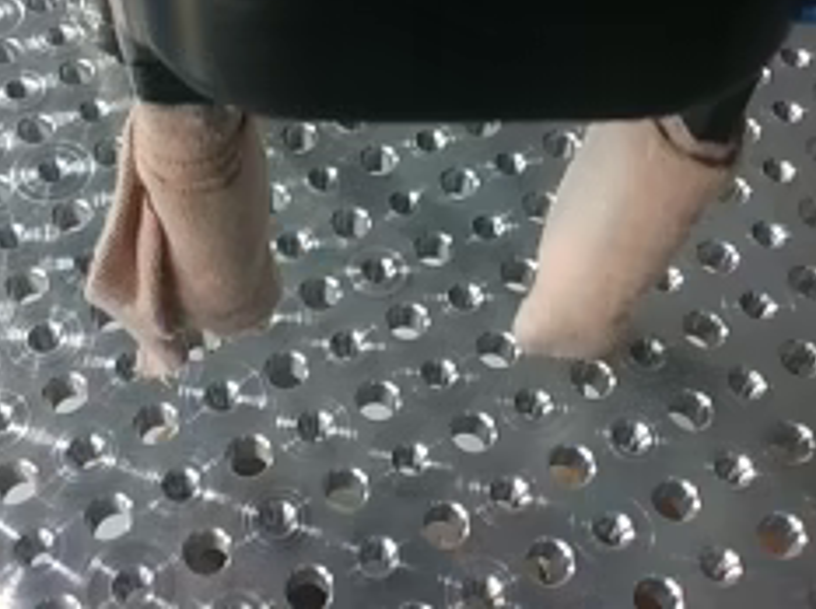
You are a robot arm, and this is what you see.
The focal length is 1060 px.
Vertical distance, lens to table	20 cm
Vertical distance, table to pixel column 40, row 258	0 cm
